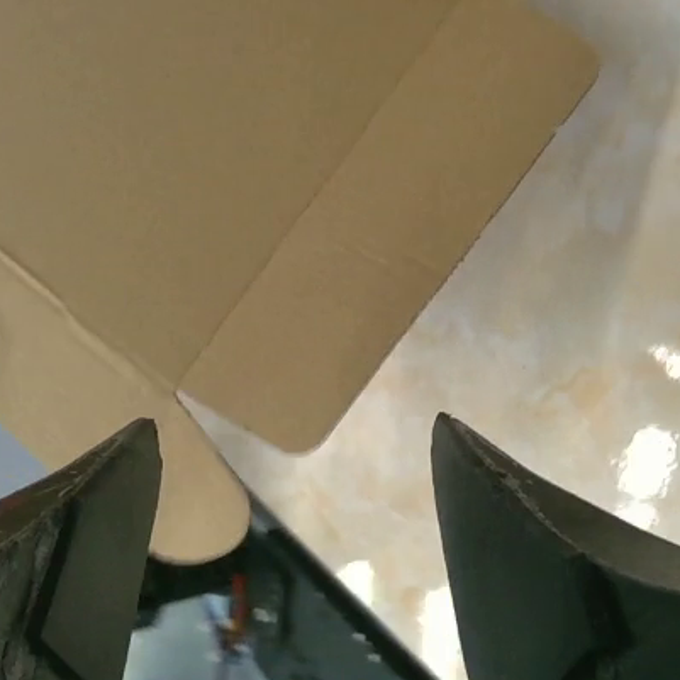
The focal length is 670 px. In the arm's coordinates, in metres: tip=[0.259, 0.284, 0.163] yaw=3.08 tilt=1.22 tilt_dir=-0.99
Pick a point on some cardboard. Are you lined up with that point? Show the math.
Cardboard: pixel (199, 158)
Going straight down, the gripper lands at: (667, 397)
Gap right in the image ~ -0.080 m
Gap up in the image ~ 0.079 m
Image right, in the arm's axes = (cos(yaw), sin(yaw)) = (cos(3.08), sin(3.08)) = (-0.998, 0.062)
Image up, in the arm's axes = (-sin(yaw), cos(yaw)) = (-0.062, -0.998)
Move = gap right * image right + gap up * image up = -0.080 * (-0.998, 0.062) + 0.079 * (-0.062, -0.998) = (0.075, -0.084) m
Goal = tip + move = (0.259, 0.284) + (0.075, -0.084) = (0.334, 0.200) m
Length of the move = sqrt(0.075**2 + (-0.084)**2) = 0.113 m
Lined up (within 0.02 m)? 0.113 >= 0.02, so no
